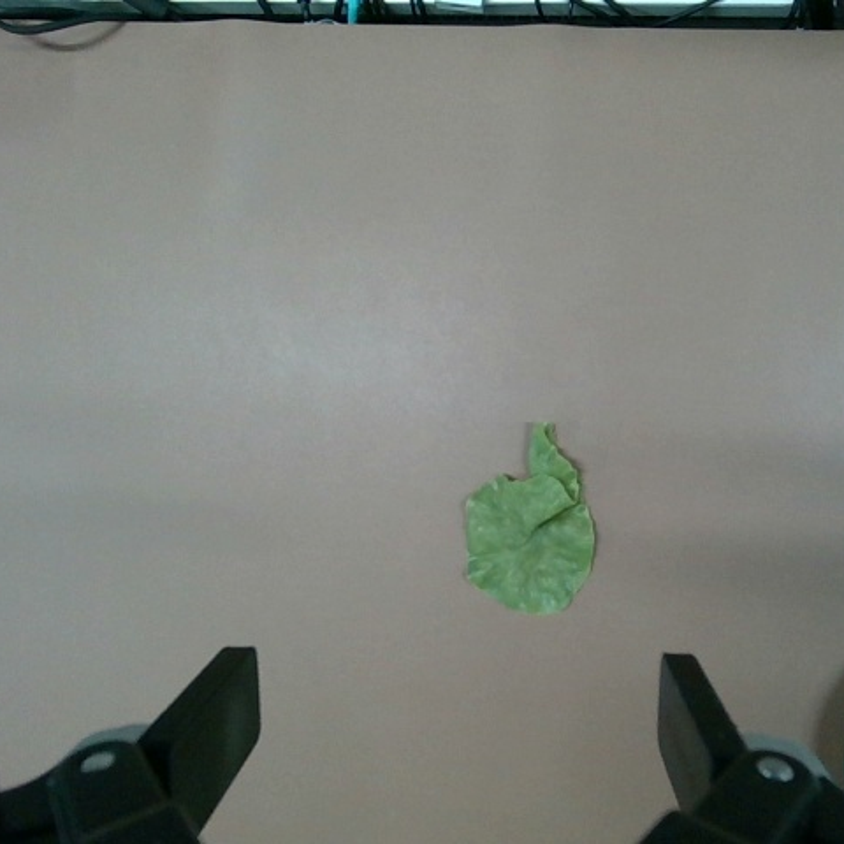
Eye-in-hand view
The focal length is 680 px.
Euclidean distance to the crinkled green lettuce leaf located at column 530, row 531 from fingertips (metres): 0.37
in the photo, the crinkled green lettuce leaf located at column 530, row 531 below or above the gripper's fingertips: above
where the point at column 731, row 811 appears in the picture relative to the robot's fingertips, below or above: below
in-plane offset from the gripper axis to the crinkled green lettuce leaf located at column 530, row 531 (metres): right: 0.03, down: 0.05
